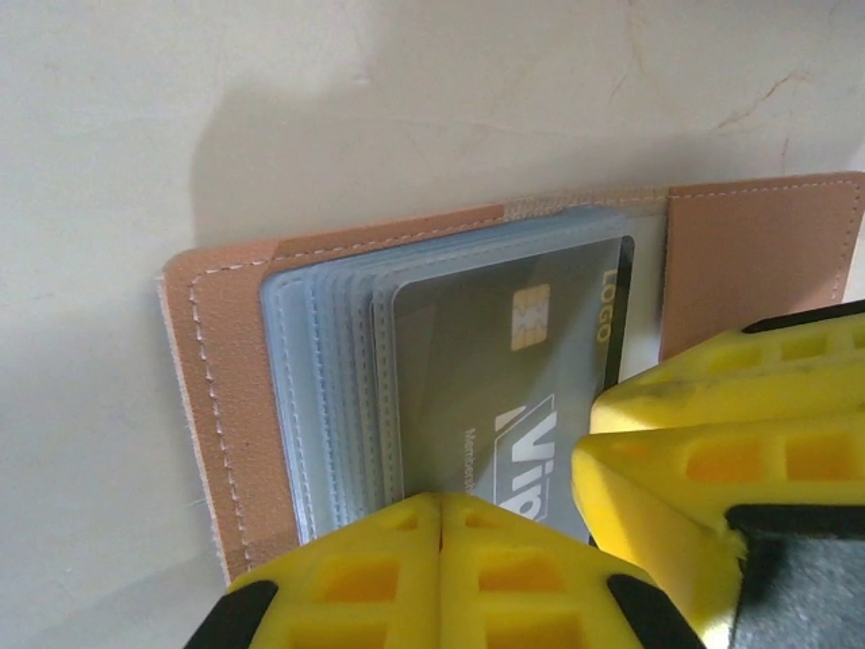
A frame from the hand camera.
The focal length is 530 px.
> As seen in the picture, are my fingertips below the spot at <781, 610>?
no
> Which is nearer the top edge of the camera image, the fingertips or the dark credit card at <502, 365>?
the dark credit card at <502, 365>
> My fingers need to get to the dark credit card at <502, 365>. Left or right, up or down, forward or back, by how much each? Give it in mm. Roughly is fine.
right by 10 millimeters / up by 25 millimeters / forward by 11 millimeters
